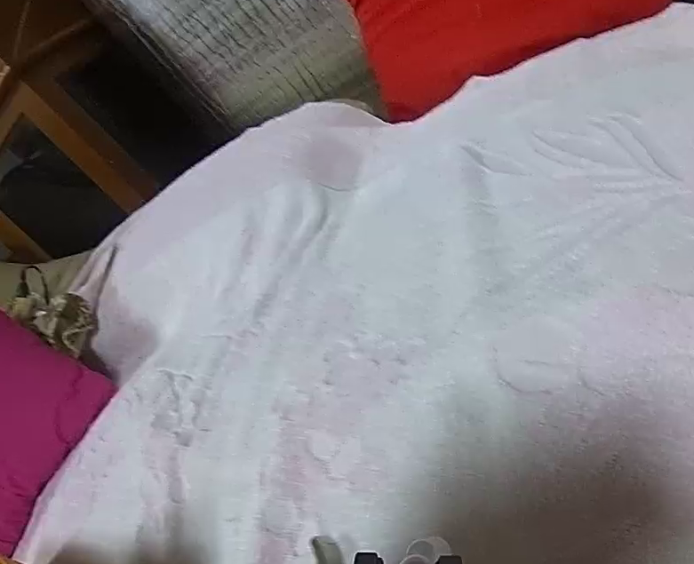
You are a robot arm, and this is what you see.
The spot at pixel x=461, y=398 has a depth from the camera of 0.224 meters.
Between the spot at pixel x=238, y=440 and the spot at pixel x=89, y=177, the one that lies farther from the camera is the spot at pixel x=89, y=177.
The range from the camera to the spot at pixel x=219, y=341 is 0.454 meters.
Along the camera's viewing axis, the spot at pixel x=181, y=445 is 0.361 meters out.
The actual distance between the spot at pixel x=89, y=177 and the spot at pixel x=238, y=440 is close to 0.808 meters.
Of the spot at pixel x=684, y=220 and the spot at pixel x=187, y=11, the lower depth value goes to the spot at pixel x=684, y=220.
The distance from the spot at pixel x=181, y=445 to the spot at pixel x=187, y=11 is 0.846 meters.
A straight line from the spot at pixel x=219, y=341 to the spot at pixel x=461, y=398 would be 0.278 meters long.
